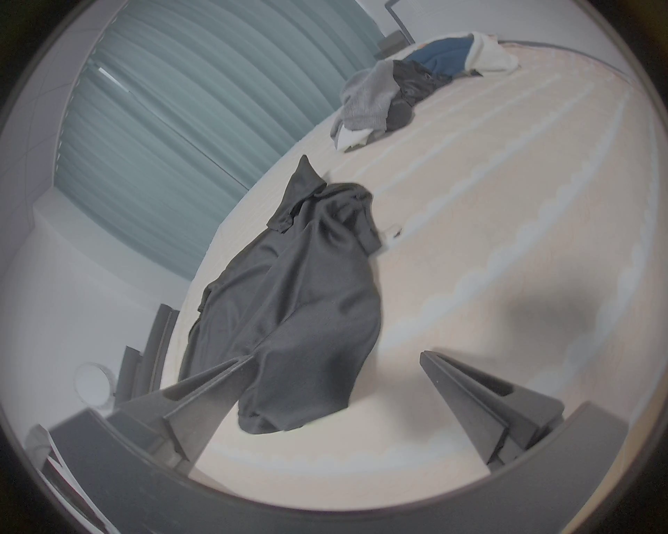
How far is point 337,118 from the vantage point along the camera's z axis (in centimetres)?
36.9

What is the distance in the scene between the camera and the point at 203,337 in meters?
0.341

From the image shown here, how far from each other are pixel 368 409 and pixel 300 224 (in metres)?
0.232

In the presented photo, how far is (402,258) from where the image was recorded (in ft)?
0.460

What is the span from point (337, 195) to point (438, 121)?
0.202 m

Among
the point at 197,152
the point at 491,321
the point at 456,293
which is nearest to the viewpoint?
the point at 491,321

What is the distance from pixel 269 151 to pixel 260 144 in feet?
0.308

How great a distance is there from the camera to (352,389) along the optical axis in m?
0.109

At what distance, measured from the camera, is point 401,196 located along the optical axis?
0.176 metres

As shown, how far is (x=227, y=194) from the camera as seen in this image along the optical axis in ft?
4.721

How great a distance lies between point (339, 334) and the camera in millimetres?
129

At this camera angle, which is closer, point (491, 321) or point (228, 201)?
point (491, 321)

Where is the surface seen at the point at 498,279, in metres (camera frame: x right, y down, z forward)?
(0.102, 0.007, 0.087)

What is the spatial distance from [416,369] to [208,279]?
702 millimetres

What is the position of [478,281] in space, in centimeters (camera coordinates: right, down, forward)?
(9.2, 0.9, 9.5)

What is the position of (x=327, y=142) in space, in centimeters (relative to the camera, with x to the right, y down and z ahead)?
(-1.8, -38.1, 48.4)

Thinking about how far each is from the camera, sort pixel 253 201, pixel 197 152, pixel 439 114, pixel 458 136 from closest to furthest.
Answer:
pixel 458 136 < pixel 439 114 < pixel 253 201 < pixel 197 152

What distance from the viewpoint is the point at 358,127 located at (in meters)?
0.266

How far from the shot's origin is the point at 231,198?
1.474 metres

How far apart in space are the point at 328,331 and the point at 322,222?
11.3 centimetres

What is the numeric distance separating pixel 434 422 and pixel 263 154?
66.41 inches

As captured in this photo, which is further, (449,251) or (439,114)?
(439,114)

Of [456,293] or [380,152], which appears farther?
[380,152]
